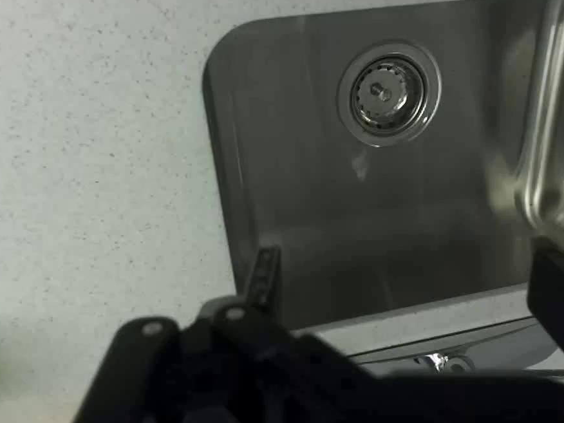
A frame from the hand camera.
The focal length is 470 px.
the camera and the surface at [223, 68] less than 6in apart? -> No
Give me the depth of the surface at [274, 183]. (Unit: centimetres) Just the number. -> 39.1
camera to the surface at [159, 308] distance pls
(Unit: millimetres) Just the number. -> 386
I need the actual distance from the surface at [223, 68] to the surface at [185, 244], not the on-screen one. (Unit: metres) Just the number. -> 0.132
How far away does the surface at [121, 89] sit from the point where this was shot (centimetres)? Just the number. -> 30.5
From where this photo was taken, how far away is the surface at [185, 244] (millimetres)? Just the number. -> 364
